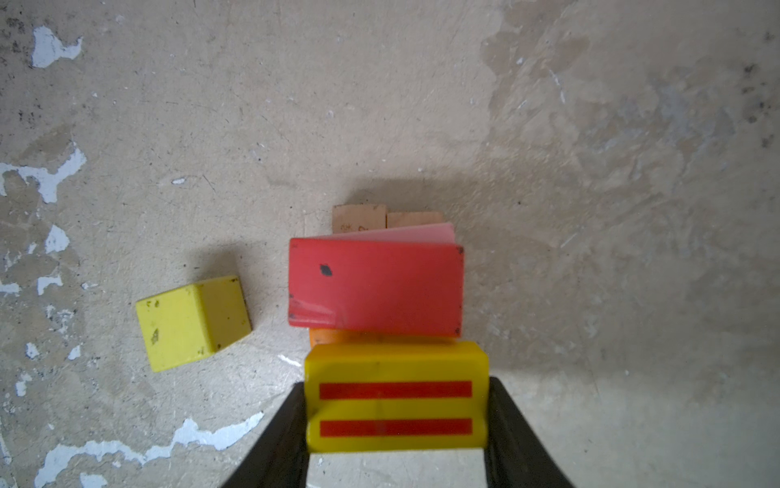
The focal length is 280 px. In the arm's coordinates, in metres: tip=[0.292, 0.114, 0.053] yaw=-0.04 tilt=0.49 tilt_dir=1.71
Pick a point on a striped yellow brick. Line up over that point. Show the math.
Striped yellow brick: at (395, 397)
Spot straight below the gripper: (386, 400)
Offset right in the picture ≈ 0.004 m
Offset up in the picture ≈ 0.005 m
Picture right, in the arm's axes = (cos(yaw), sin(yaw)) = (cos(-0.04), sin(-0.04)) = (0.999, -0.040)
Picture up, in the arm's axes = (-sin(yaw), cos(yaw)) = (0.040, 0.999)
Move = offset right × picture right + offset up × picture up = 0.004 × (0.999, -0.040) + 0.005 × (0.040, 0.999) = (0.004, 0.005) m
New position = tip + move = (0.292, 0.114) + (0.004, 0.005) = (0.296, 0.119) m
Length of the move = √(0.004² + 0.005²) = 0.006 m
Already lined up (within 0.02 m)? 0.006 < 0.02, so yes
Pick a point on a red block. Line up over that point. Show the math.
Red block: at (375, 286)
Spot straight below the gripper: (386, 400)
Offset right in the picture ≈ -0.003 m
Offset up in the picture ≈ 0.036 m
Picture right, in the arm's axes = (cos(yaw), sin(yaw)) = (cos(-0.04), sin(-0.04)) = (0.999, -0.040)
Picture up, in the arm's axes = (-sin(yaw), cos(yaw)) = (0.040, 0.999)
Move = offset right × picture right + offset up × picture up = -0.003 × (0.999, -0.040) + 0.036 × (0.040, 0.999) = (-0.002, 0.036) m
New position = tip + move = (0.292, 0.114) + (-0.002, 0.036) = (0.290, 0.150) m
Length of the move = √((-0.002)² + 0.036²) = 0.036 m
Already lined up (within 0.02 m)? 0.036 ≥ 0.02, so no
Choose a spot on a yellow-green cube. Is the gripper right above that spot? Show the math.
Yellow-green cube: at (192, 323)
Spot straight below the gripper: (386, 400)
Offset right in the picture ≈ -0.082 m
Offset up in the picture ≈ 0.020 m
Picture right, in the arm's axes = (cos(yaw), sin(yaw)) = (cos(-0.04), sin(-0.04)) = (0.999, -0.040)
Picture up, in the arm's axes = (-sin(yaw), cos(yaw)) = (0.040, 0.999)
Move = offset right × picture right + offset up × picture up = -0.082 × (0.999, -0.040) + 0.020 × (0.040, 0.999) = (-0.081, 0.023) m
New position = tip + move = (0.292, 0.114) + (-0.081, 0.023) = (0.211, 0.137) m
Length of the move = √((-0.081)² + 0.023²) = 0.084 m
Lined up (within 0.02 m)? 0.084 ≥ 0.02, so no
